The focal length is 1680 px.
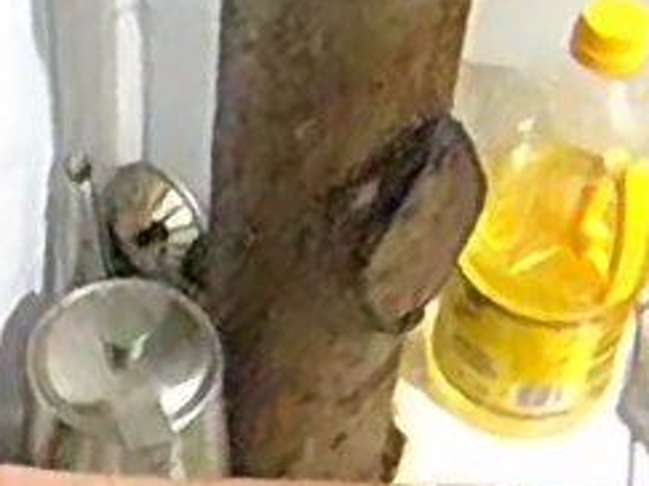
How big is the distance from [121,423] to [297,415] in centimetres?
14.8

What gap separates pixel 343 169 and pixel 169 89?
0.923ft

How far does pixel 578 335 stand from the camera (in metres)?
0.90

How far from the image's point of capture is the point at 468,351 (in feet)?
3.06

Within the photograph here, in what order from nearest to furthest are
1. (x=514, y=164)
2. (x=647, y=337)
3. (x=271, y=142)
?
1. (x=271, y=142)
2. (x=514, y=164)
3. (x=647, y=337)

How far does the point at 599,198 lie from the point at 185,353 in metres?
0.23

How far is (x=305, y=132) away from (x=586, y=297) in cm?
24.0

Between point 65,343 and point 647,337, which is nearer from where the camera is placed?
point 65,343

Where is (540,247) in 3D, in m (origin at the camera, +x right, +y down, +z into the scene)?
(0.114, 0.002, 0.886)

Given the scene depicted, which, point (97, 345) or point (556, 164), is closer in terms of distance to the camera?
point (97, 345)

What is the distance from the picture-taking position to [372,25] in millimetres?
630

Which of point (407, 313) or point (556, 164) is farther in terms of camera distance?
point (556, 164)

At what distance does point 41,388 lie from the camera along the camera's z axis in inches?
28.79

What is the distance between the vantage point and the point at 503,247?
0.89 metres

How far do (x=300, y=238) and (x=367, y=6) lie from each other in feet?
0.50

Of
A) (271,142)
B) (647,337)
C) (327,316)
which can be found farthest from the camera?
(647,337)

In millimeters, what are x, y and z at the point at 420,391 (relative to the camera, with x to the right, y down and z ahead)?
(55, 85, 966)

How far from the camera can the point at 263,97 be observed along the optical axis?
68.3cm

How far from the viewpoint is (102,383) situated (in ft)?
2.37

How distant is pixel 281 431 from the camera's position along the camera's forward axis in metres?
0.85

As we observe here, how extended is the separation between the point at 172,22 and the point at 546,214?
9.21 inches

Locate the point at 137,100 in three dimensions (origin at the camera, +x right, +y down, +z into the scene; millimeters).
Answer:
(-108, -83, 965)

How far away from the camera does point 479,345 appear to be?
3.035 ft
